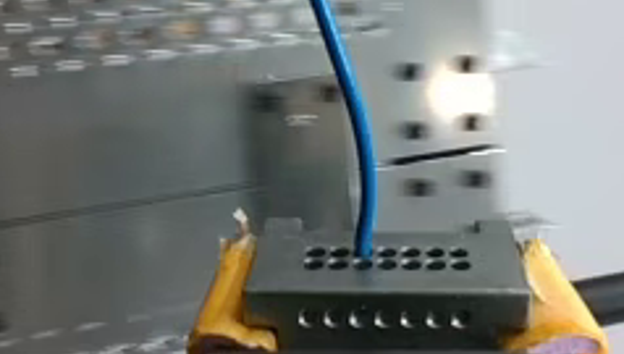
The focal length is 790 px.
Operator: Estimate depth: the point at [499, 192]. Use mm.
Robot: It's about 408 millimetres away.
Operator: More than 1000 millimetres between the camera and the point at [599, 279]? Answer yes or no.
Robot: no
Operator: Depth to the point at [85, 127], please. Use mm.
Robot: Maybe 382 millimetres.
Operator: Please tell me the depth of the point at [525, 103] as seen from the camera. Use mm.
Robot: Estimated at 426 millimetres.
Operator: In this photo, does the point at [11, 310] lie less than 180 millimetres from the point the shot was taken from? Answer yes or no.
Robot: no
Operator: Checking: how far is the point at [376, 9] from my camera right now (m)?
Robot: Roughly 0.390 metres.
